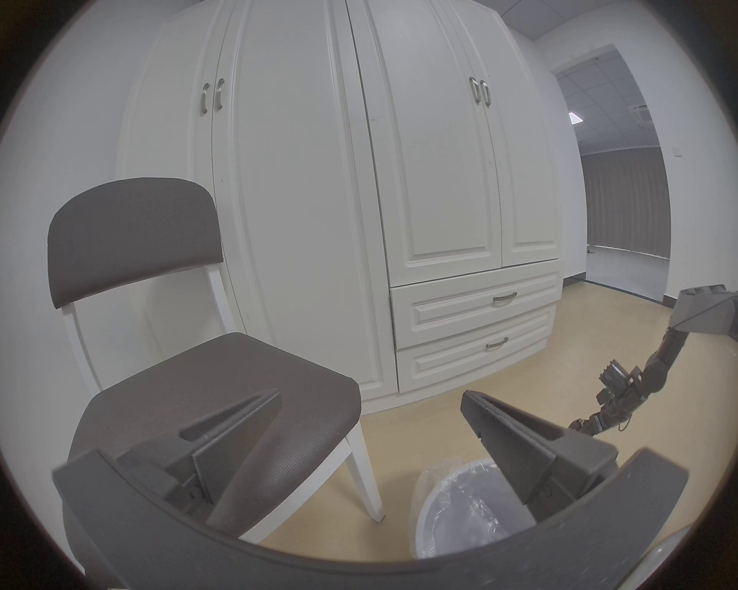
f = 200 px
Q1. Which is closer to where the photo was taken from, the spot at 252,297 or the spot at 447,360?
A1. spot at 252,297

Q2. If you measured from the camera, would the spot at 457,204 or the spot at 281,438 be closer?
A2. spot at 281,438

Q3. is the camera less than 90 centimeters away from the spot at 421,140
A3. Yes

Q4. Along the viewing direction, how far away is the spot at 333,120? (Unit: cm)
A4. 38.4

Q5. does the spot at 263,241 exceed 20 centimeters in distance from the camera
A5. Yes

